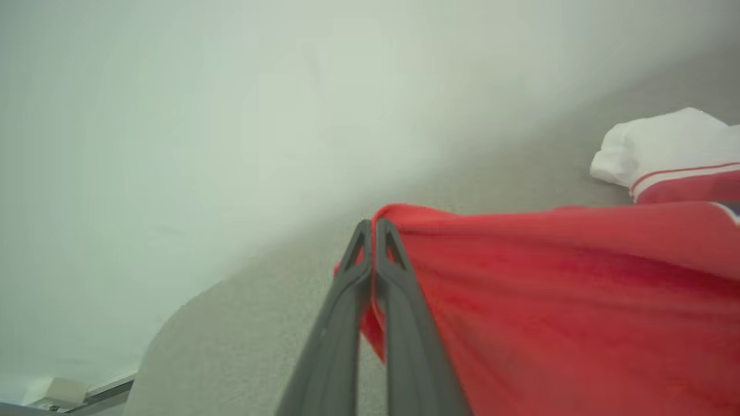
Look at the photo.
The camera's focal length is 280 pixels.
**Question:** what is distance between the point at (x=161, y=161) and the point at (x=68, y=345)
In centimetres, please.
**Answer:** 53.4 centimetres.

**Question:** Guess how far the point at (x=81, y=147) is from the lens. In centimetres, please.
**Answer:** 33.0 centimetres.

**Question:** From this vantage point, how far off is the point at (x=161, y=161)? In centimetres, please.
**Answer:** 36.5 centimetres.

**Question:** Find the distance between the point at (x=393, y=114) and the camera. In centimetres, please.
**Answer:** 39.6 centimetres.

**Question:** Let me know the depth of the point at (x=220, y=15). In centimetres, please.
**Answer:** 28.7 centimetres.

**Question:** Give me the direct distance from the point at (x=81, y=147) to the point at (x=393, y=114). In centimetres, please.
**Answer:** 41.0 centimetres.

